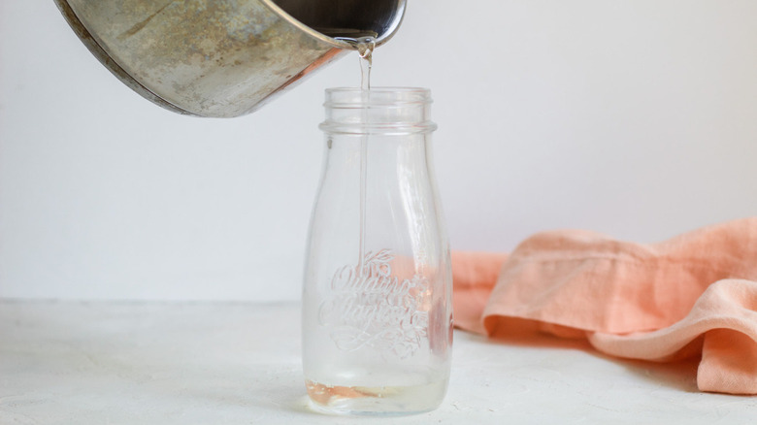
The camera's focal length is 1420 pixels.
Tell me the distance from the viewpoint to the bottle base at (376, 399). [centimetres] Answer: 62 cm.
the clear glass bottle at (378, 262) how wide
[centimetres] Answer: 6 cm.
In this image, is the embossed script text on bottle at (376, 308) narrower than 3 cm? Answer: No.
In this picture, how far from the camera is the bottle mouth at (378, 111)? [centimetres] Answer: 62 cm.
How long would the bottle base at (376, 399) be if I held it up to a ruler? [centimetres] Answer: 6 cm.
How much length does the bottle mouth at (378, 111) have? [centimetres] Answer: 5 cm.
